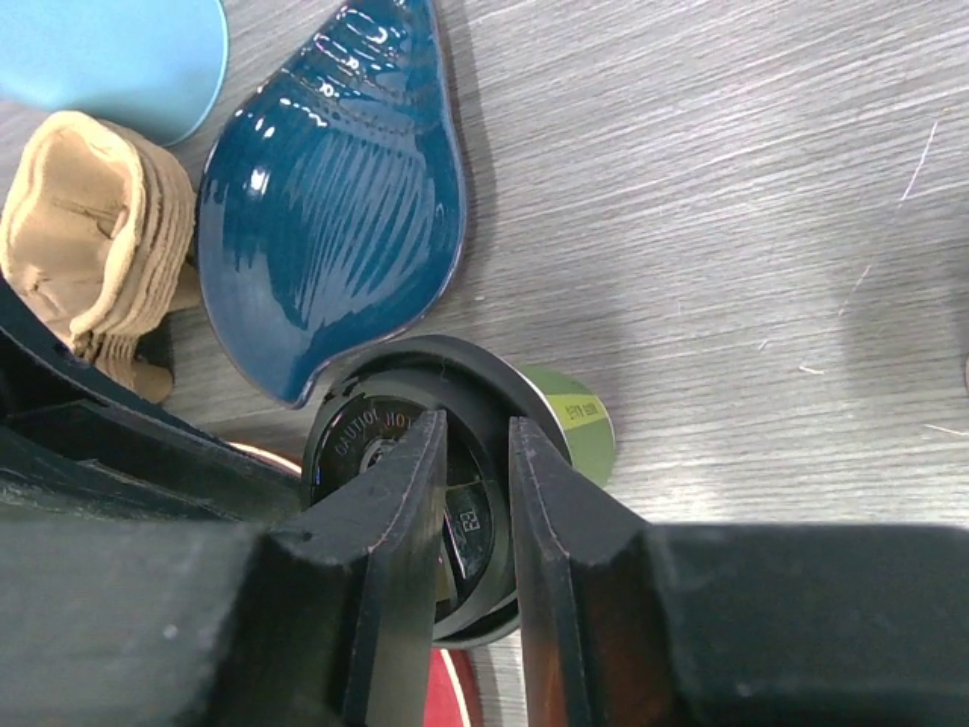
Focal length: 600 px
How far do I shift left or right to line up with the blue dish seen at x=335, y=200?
The side offset from the fingertips to the blue dish seen at x=335, y=200 works out to 7.5 centimeters to the left.

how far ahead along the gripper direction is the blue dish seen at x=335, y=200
Along the tool axis, the blue dish seen at x=335, y=200 sits beyond the tool tip by 17.4 centimeters.

